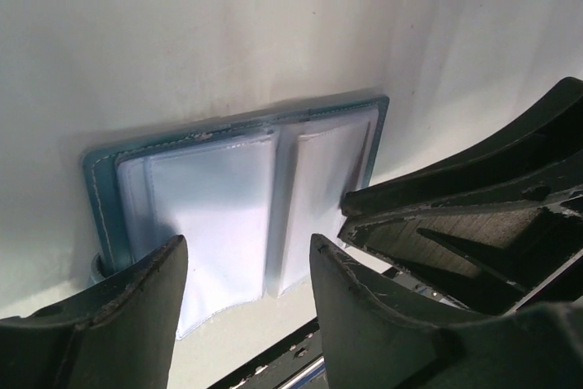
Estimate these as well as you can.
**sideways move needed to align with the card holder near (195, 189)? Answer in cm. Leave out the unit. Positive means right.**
-2.0

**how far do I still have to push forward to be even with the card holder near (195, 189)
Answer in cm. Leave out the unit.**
1.1

